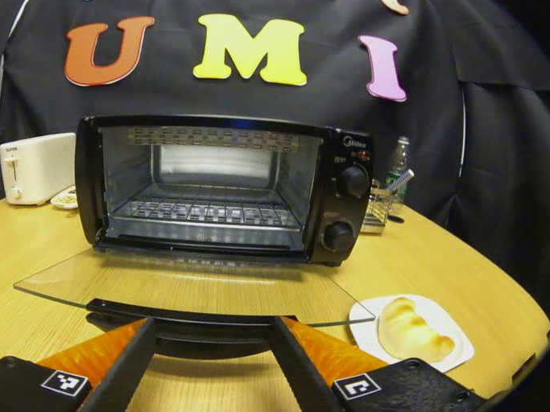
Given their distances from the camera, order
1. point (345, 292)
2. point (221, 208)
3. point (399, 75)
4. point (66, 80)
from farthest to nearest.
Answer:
point (399, 75)
point (66, 80)
point (221, 208)
point (345, 292)

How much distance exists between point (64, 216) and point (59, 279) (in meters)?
0.227

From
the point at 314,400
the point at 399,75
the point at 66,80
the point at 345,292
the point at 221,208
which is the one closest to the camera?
the point at 314,400

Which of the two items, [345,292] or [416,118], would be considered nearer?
[345,292]

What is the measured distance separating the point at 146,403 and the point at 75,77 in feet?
3.010

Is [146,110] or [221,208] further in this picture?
[146,110]

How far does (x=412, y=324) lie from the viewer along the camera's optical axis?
8.06 inches

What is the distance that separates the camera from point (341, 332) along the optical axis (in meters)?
0.225

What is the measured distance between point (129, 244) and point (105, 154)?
129 mm

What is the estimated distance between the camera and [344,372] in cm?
8.3

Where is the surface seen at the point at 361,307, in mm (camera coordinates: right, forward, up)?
(104, 260, -127)

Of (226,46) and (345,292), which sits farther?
(226,46)

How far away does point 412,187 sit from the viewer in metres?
0.883

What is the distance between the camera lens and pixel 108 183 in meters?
0.266

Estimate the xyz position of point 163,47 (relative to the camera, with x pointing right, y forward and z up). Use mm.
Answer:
(-297, 581, 549)

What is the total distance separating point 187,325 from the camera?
0.135 m

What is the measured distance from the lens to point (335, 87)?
2.391 feet

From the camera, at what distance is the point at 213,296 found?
0.834 feet

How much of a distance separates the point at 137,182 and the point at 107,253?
142 millimetres

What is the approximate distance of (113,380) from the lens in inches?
2.46

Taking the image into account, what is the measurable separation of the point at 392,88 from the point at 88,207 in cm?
96.1

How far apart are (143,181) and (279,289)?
0.990 feet

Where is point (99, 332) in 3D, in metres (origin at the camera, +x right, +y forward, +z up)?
(-0.151, 0.163, -0.131)
